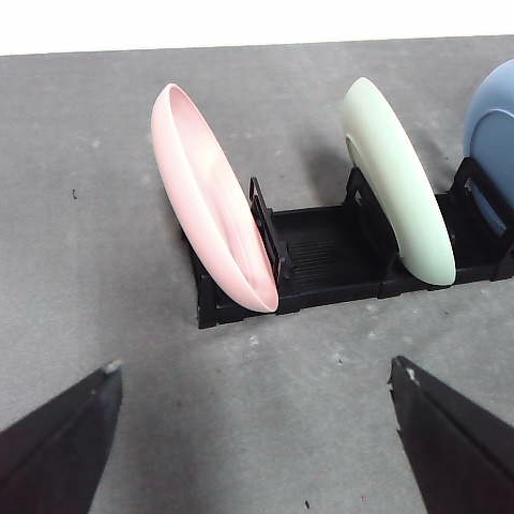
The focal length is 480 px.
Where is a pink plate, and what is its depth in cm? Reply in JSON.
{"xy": [220, 251], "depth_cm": 31.2}
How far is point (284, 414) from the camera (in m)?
0.400
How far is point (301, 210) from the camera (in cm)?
51.6
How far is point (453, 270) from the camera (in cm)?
37.5
